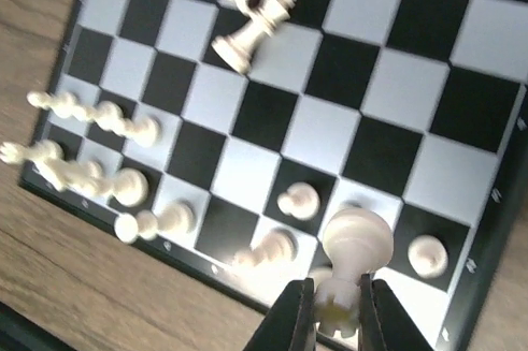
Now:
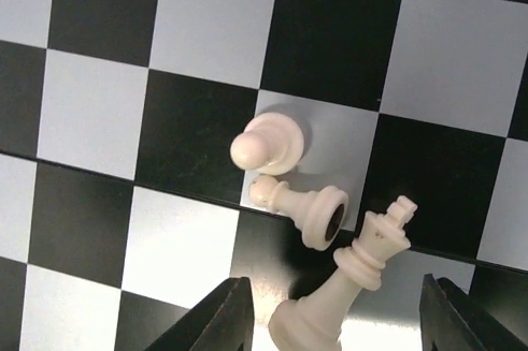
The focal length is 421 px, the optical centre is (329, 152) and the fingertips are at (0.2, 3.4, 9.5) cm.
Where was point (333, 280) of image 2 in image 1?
[249, 28]
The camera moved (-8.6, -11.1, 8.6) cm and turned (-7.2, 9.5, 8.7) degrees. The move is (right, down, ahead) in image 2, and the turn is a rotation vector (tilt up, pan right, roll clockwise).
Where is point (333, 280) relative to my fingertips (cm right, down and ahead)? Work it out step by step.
In image 1: (249, 28)
Lens distortion: small
Without the rotation = (249, 28) rotated by (7.2, -9.5, -8.7) degrees = (144, -19)
Shift in y = -19 - 280 = -299 px
Pixels from centre = -19 - 152 = -171 px
Depth = (focal length · move down - pixels from centre · move ahead) / shift = (421 · (-11.1) - (-171) · 8.6) / (-299) = (-4673.1 - (-1470.6)) / (-299) = -3202.5 / (-299) = 10.7 cm
Right of the camera = (x - centre x) · depth / focal length = (333 - 329) · 10.7 / 421 = 0.1 cm
Down from the camera = (y - centre y) · depth / focal length = (280 - 152) · 10.7 / 421 = 3.3 cm
Offset = (right, down, depth) - fingertips = (0.1, 3.3, 10.7) - (0.2, 3.4, 9.5) = (-0.1, -0.1, 1.2) cm
Between the fingers? maybe
